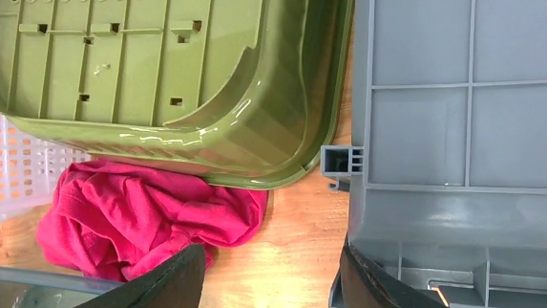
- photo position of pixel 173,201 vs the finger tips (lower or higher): higher
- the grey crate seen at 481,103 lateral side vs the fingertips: right
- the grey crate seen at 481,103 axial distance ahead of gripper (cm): 8
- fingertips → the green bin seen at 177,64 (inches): 6
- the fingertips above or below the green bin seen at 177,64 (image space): below
